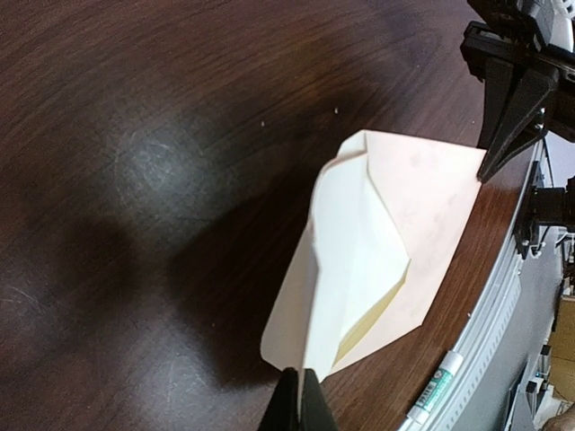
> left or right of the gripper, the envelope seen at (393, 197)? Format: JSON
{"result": "right"}
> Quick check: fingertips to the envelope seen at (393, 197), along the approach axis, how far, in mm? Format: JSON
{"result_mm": 76}
